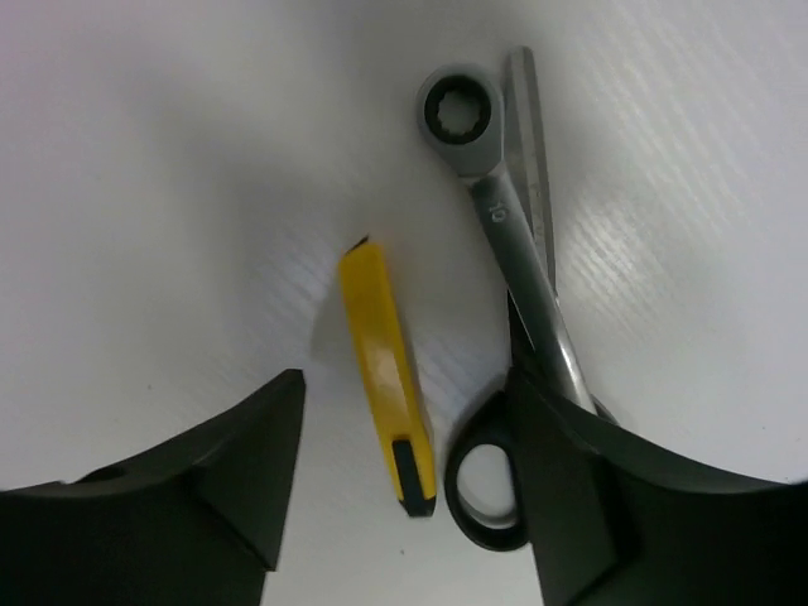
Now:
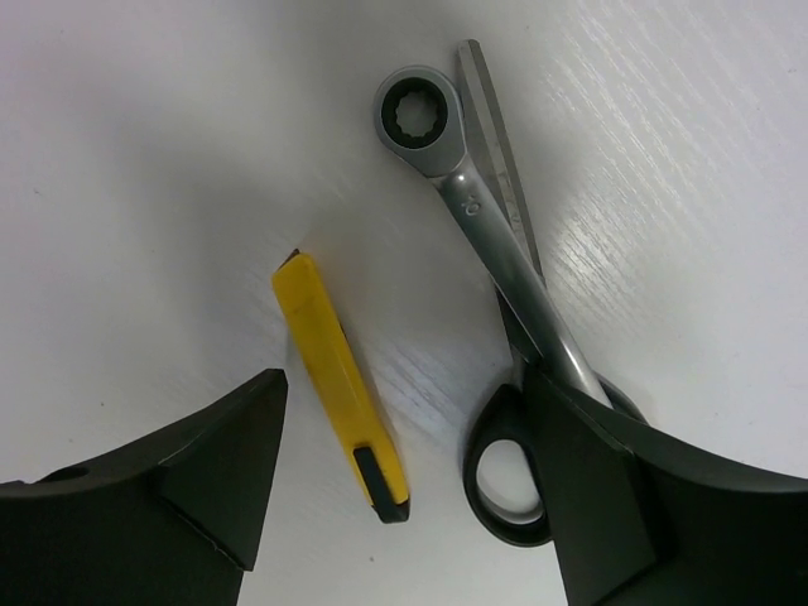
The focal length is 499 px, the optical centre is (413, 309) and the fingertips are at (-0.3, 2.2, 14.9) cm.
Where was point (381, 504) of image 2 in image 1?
[411, 498]
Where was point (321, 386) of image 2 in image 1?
[365, 377]
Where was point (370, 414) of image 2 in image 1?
[412, 408]
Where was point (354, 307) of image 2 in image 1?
[401, 296]
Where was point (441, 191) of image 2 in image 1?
[472, 192]
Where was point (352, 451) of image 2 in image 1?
[391, 443]
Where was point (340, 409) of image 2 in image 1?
[383, 400]
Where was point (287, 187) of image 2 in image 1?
[325, 180]
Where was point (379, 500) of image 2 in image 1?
[409, 494]
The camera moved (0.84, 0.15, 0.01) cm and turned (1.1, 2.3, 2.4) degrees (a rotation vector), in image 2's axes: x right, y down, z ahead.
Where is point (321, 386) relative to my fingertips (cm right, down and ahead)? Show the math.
Match in image 1: (365, 377)
Lens distortion: small
With the camera's turn undone = (365, 377) rotated by (-1.1, -2.3, -2.4) degrees = (348, 390)
Parallax in x = 348 − 321 = 27 px
Pixels from centre = 348 − 413 = -65 px
Depth = (focal length × move right − pixels from centre × move ahead) ÷ parallax = (499 × 0.84 − (-65) × 0.01) ÷ 27 = (419.16 − (-0.65)) ÷ 27 = 419.81 ÷ 27 = 15.5 cm
Right of the camera = (x − centre x) × depth ÷ focal length = (321 − 413) × 15.5 ÷ 499 = -2.9 cm
Down from the camera = (y − centre y) × depth ÷ focal length = (386 − 309) × 15.5 ÷ 499 = 2.4 cm
Offset = (right, down, depth) − fingertips = (-2.9, 2.4, 15.5) − (-0.3, 2.2, 14.9) = (-2.6, 0.2, 0.6) cm
If I closed now, would that point be between the fingertips? maybe
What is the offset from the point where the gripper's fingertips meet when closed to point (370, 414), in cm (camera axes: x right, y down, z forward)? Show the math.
Match in image 1: (412, 408)
Lens distortion: small
With the camera's turn undone = (412, 408) rotated by (-1.1, -2.3, -2.4) degrees = (396, 418)
Parallax in x = 396 − 370 = 26 px
Pixels from centre = 396 − 413 = -17 px
Depth = (focal length × move right − pixels from centre × move ahead) ÷ parallax = (499 × 0.84 − (-17) × 0.01) ÷ 26 = (419.16 − (-0.17)) ÷ 26 = 419.33 ÷ 26 = 16.1 cm
Right of the camera = (x − centre x) × depth ÷ focal length = (370 − 413) × 16.1 ÷ 499 = -1.4 cm
Down from the camera = (y − centre y) × depth ÷ focal length = (414 − 309) × 16.1 ÷ 499 = 3.4 cm
Offset = (right, down, depth) − fingertips = (-1.4, 3.4, 16.1) − (-0.3, 2.2, 14.9) = (-1.1, 1.2, 1.2) cm
If I closed now, would that point be between the fingertips? maybe
